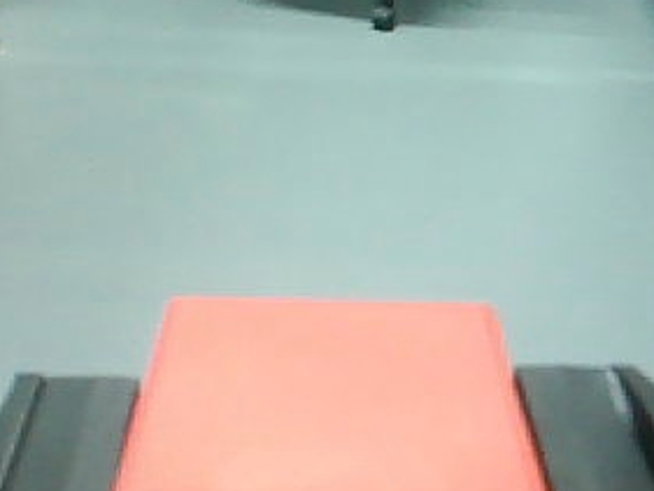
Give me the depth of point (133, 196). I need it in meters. Around 2.03 m.
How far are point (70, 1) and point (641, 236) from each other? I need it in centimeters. Around 158 cm.
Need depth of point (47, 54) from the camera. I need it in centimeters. Around 255 cm.
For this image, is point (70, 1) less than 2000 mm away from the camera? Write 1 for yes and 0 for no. 0
